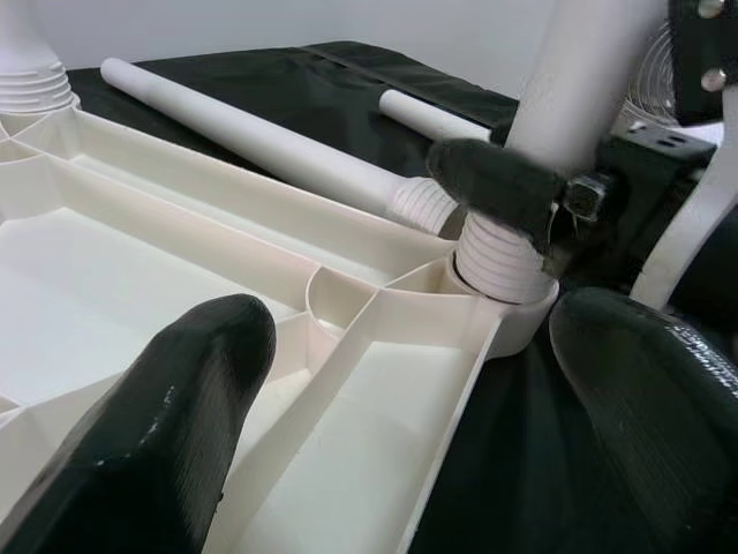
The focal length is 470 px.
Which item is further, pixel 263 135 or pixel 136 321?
pixel 263 135

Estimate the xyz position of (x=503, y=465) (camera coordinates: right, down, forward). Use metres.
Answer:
(0.050, 0.075, 0.186)

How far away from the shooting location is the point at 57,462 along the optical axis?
57mm

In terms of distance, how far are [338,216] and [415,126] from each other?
238 millimetres

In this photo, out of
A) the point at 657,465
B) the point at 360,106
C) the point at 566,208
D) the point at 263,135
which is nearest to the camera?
the point at 657,465

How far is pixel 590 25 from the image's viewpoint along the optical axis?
0.15 m

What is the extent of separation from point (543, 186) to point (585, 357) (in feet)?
0.26

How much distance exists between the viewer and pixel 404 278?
0.737 feet

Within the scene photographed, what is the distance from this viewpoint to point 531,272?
0.671 ft

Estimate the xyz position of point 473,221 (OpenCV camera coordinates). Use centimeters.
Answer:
(4.3, -2.4, 20.8)

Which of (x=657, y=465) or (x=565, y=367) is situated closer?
(x=657, y=465)

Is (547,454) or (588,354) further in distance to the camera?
(547,454)

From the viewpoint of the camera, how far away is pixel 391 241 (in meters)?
0.25

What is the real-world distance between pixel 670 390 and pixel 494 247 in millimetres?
138

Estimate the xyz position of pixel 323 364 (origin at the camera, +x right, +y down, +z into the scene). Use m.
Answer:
(-0.021, 0.035, 0.187)

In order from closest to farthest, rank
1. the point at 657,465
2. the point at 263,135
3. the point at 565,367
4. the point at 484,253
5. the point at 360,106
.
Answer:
the point at 657,465, the point at 565,367, the point at 484,253, the point at 263,135, the point at 360,106

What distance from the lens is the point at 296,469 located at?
0.17 meters

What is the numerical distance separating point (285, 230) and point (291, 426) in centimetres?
13.4

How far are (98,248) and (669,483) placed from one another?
26.8 cm

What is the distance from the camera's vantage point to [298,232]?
0.27 m

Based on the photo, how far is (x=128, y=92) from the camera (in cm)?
43.6

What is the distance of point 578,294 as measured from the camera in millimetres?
95

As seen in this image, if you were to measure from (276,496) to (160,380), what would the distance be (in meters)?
0.11
